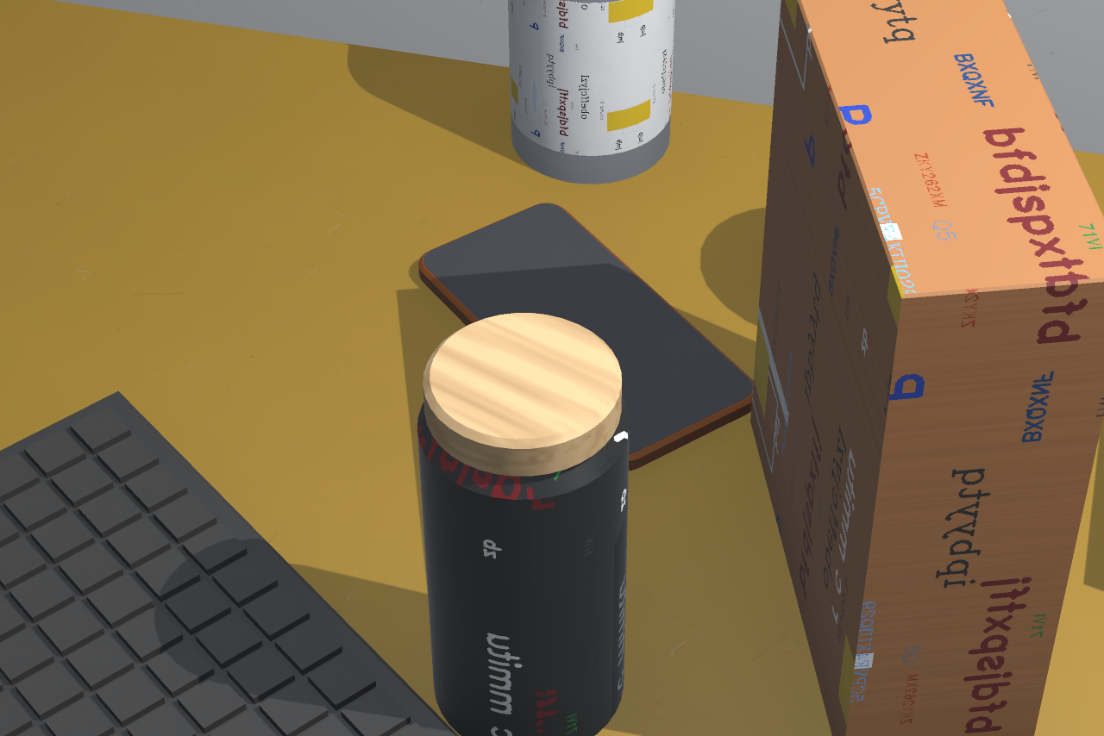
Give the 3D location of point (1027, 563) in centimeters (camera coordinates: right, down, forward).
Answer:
(14.1, 5.8, 68.3)

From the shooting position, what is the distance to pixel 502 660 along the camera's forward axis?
708mm

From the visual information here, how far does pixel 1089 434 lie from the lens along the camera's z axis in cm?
64.8

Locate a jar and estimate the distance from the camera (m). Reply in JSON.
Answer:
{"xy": [525, 527], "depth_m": 0.667}

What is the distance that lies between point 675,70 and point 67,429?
66.5 centimetres

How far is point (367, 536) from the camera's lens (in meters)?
0.820

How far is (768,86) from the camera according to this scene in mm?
1410

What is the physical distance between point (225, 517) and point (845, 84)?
277 millimetres

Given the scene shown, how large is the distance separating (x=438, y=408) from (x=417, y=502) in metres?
0.178

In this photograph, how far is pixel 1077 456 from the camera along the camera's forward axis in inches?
25.73

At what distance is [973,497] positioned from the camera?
0.660 metres

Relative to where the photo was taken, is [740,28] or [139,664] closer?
[139,664]

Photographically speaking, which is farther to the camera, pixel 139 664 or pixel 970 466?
pixel 139 664

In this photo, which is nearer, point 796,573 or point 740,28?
point 796,573

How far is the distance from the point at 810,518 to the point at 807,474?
15 mm

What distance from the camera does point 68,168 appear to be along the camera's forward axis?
0.978m

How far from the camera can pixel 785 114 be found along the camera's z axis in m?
0.742

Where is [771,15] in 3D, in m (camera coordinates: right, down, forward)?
(0.131, -0.211, 1.375)
